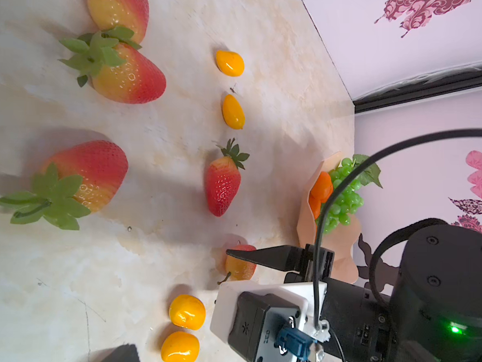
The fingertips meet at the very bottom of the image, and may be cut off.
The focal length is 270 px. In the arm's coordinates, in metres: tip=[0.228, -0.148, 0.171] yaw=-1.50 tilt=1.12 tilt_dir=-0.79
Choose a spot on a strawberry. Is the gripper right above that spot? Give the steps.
Strawberry: at (222, 177)
Where the gripper would land: (62, 311)
Offset right in the image ≈ 0.120 m
Offset up in the image ≈ 0.106 m
Image right, in the arm's axes = (cos(yaw), sin(yaw)) = (cos(-1.50), sin(-1.50)) = (0.071, -0.997)
Image up, in the arm's axes = (-sin(yaw), cos(yaw)) = (0.997, 0.071)
Move = offset right × image right + offset up × image up = 0.120 × (0.071, -0.997) + 0.106 × (0.997, 0.071) = (0.114, -0.112) m
New position = tip + move = (0.228, -0.148) + (0.114, -0.112) = (0.342, -0.260) m
Distance to move = √(0.114² + (-0.112)²) = 0.160 m
Lined up (within 0.02 m)? 0.160 ≥ 0.02, so no
